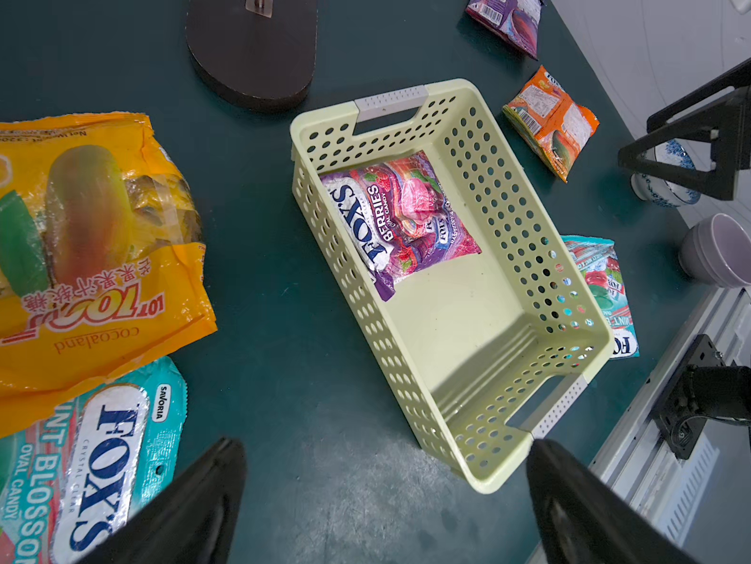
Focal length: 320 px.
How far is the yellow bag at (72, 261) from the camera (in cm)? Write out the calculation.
Actual size ≈ 16.8 cm
Endpoints: (67, 115), (78, 395)
Size in the image = √((78 - 67)² + (395 - 115)²) = 280 px
Depth = focal length × actual size / size in the image = 320 × 16.8 / 280 = 19.2 cm
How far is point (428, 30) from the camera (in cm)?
44.3
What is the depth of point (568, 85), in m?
0.55
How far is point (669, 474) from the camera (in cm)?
40.4
